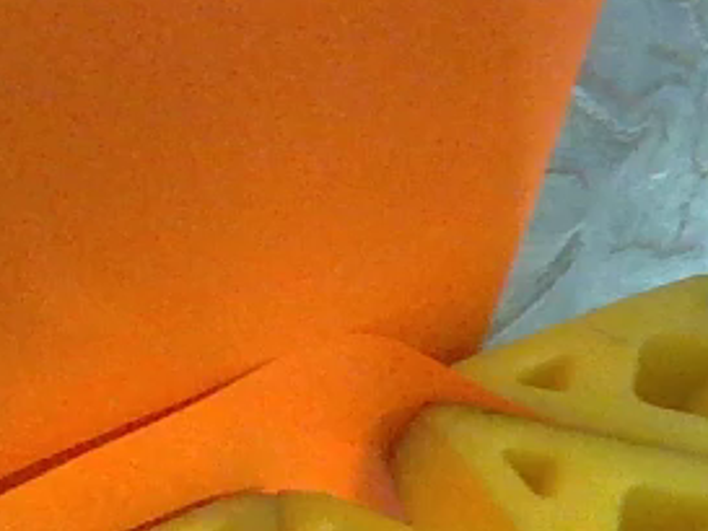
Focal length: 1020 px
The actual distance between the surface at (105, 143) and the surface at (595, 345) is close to 3 inches.
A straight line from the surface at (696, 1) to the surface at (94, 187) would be 4 inches long.
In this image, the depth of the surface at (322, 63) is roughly 3 inches.
